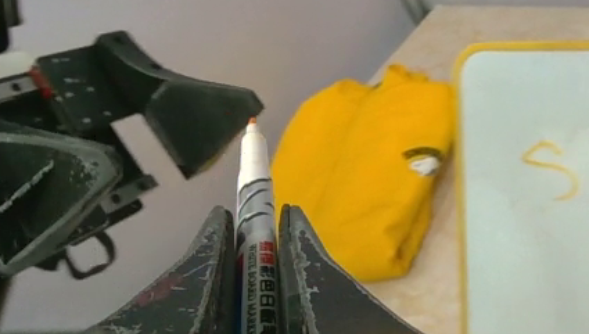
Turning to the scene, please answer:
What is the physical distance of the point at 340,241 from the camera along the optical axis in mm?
684

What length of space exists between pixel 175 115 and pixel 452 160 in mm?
474

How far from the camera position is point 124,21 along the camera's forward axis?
2.523 feet

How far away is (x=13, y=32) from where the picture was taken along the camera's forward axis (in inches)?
27.54

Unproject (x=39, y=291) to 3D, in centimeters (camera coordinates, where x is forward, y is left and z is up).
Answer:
(79.6, 34.0, -16.6)

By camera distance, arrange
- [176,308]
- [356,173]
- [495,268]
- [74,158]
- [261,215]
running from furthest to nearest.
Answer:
[356,173], [495,268], [74,158], [261,215], [176,308]

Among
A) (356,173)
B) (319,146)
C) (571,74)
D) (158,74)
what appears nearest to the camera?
(158,74)

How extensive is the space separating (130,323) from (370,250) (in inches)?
23.03

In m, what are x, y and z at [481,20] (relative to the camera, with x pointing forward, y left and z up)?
(0.892, -0.280, 0.220)

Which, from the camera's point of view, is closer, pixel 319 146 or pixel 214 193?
pixel 319 146

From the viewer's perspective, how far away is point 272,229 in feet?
0.420

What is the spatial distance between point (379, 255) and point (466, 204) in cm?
20.1

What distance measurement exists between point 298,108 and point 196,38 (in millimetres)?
179

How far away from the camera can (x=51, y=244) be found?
257 mm

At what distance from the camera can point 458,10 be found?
0.946 m

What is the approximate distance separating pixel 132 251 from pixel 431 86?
18.53 inches

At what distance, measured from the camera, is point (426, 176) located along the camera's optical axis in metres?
0.674

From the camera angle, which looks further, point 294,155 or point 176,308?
point 294,155

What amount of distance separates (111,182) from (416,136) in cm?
52.7

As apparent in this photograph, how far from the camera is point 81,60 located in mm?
332

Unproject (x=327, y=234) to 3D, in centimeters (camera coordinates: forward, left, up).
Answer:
(70.0, -3.8, -7.8)

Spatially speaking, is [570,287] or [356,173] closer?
[570,287]

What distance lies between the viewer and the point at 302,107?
2.843 ft
